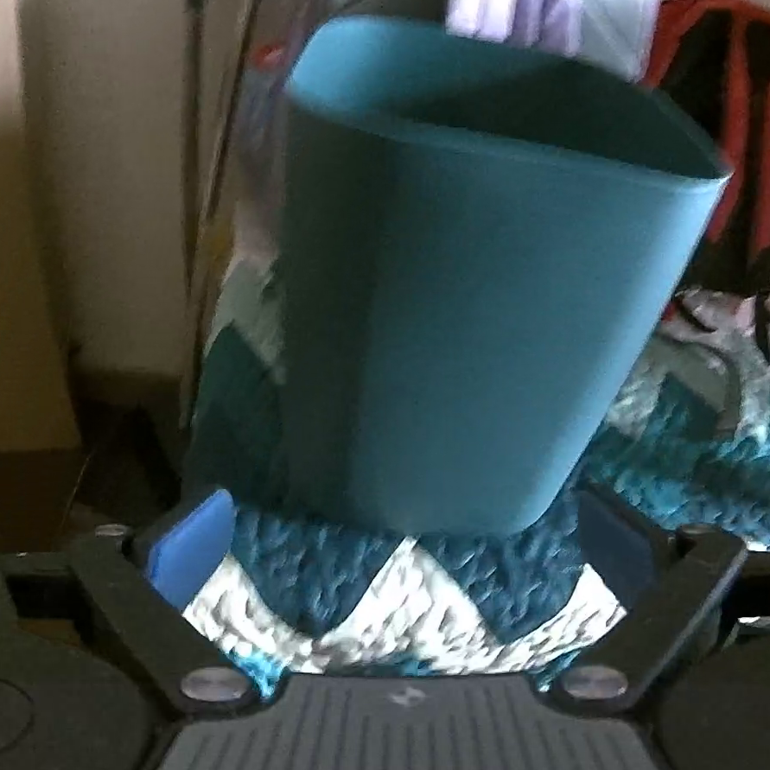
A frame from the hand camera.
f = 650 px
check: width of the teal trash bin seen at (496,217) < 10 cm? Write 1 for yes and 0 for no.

0

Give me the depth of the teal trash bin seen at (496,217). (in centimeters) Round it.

26 cm

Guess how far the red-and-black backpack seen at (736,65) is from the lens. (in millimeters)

606 mm

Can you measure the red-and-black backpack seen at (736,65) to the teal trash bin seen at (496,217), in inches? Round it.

21 in

